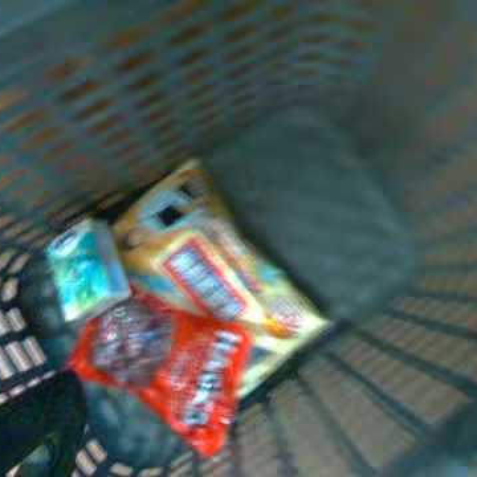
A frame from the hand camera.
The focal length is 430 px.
The forward offset of the grey basket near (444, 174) from the gripper's fingertips along the approach axis is 26.8 centimeters.
Measured from the fingertips, the red snack packet near (190, 391) is 29.9 centimeters away.
To be in line with the grey basket, the fingertips should slide 11.8 centimeters right.
